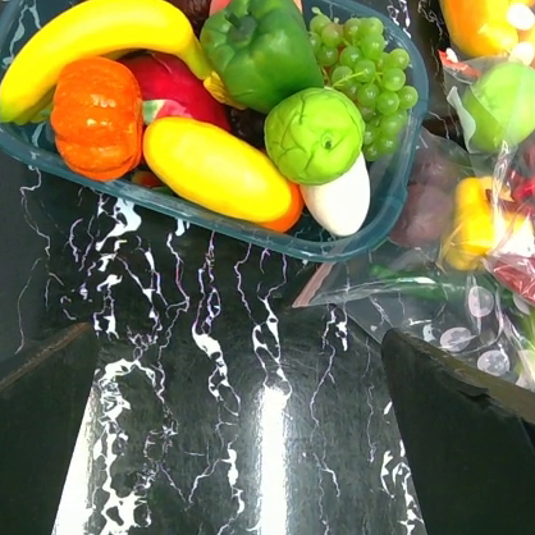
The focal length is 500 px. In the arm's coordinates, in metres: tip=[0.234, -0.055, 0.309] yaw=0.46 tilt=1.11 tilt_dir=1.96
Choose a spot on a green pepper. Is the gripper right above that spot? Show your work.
Green pepper: pixel (254, 41)
Going straight down, the gripper lands at: (192, 377)
Error right in the image ≈ 0.024 m
Error up in the image ≈ 0.213 m
Image right, in the arm's axes = (cos(yaw), sin(yaw)) = (cos(0.46), sin(0.46)) = (0.896, 0.444)
Image up, in the arm's axes = (-sin(yaw), cos(yaw)) = (-0.444, 0.896)
Move = error right * image right + error up * image up = 0.024 * (0.896, 0.444) + 0.213 * (-0.444, 0.896) = (-0.073, 0.202) m
Goal = tip + move = (0.234, -0.055) + (-0.073, 0.202) = (0.161, 0.147) m
Length of the move = sqrt((-0.073)^2 + 0.202^2) = 0.215 m
Lined up (within 0.02 m)? 0.215 >= 0.02, so no
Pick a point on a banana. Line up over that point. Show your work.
Banana: pixel (114, 22)
Going straight down, the gripper lands at: (192, 377)
Error right in the image ≈ -0.070 m
Error up in the image ≈ 0.231 m
Image right, in the arm's axes = (cos(yaw), sin(yaw)) = (cos(0.46), sin(0.46)) = (0.896, 0.444)
Image up, in the arm's axes = (-sin(yaw), cos(yaw)) = (-0.444, 0.896)
Move = error right * image right + error up * image up = -0.070 * (0.896, 0.444) + 0.231 * (-0.444, 0.896) = (-0.165, 0.176) m
Goal = tip + move = (0.234, -0.055) + (-0.165, 0.176) = (0.069, 0.121) m
Length of the move = sqrt((-0.165)^2 + 0.176^2) = 0.241 m
Lined up before the move (within 0.02 m)? 0.241 >= 0.02, so no
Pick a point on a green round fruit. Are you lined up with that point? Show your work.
Green round fruit: pixel (314, 128)
Going straight down, the gripper lands at: (192, 377)
Error right in the image ≈ 0.064 m
Error up in the image ≈ 0.151 m
Image right, in the arm's axes = (cos(yaw), sin(yaw)) = (cos(0.46), sin(0.46)) = (0.896, 0.444)
Image up, in the arm's axes = (-sin(yaw), cos(yaw)) = (-0.444, 0.896)
Move = error right * image right + error up * image up = 0.064 * (0.896, 0.444) + 0.151 * (-0.444, 0.896) = (-0.010, 0.164) m
Goal = tip + move = (0.234, -0.055) + (-0.010, 0.164) = (0.224, 0.109) m
Length of the move = sqrt((-0.010)^2 + 0.164^2) = 0.164 m
Lined up (within 0.02 m)? 0.164 >= 0.02, so no
